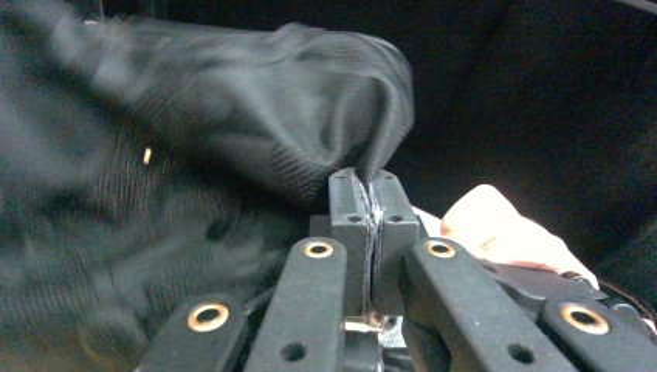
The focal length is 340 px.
[request] between the spot at pixel (x=385, y=118) and the spot at pixel (x=326, y=265) which is further from camera
[reply] spot at pixel (x=385, y=118)
[request] Determine whether the spot at pixel (x=307, y=168) or the spot at pixel (x=484, y=272) is closer to the camera.
[reply] spot at pixel (x=484, y=272)
[request] Can you estimate how far the spot at pixel (x=355, y=127) is from the spot at pixel (x=385, y=118)? [inches] Just the number.
[reply] 0.5
[request] Could you estimate how far the spot at pixel (x=355, y=127) is from the camera? [inches] Just the number.
[reply] 5.3
[request] Depth estimate for the spot at pixel (x=123, y=205), please. [inches] Just the number.
[reply] 5.8
[request] Say whether the spot at pixel (x=107, y=126) is located less than 10 inches from the camera that shot this.
[reply] Yes
[request] Based on this photo, what's the distance between the spot at pixel (x=123, y=205) and the spot at pixel (x=107, y=126)? [inches] Just the number.
[reply] 1.4
